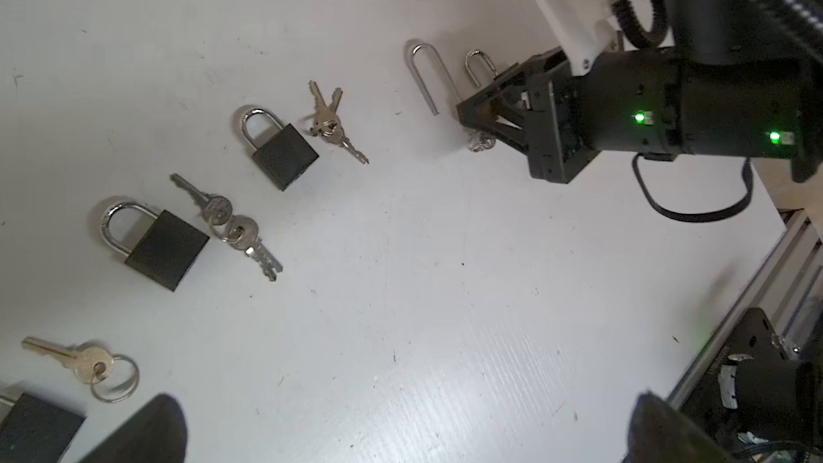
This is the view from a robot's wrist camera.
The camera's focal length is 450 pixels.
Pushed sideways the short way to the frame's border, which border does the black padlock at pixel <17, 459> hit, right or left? Left.
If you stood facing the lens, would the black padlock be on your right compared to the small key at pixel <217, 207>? Yes.
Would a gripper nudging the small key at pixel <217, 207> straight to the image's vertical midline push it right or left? Right.
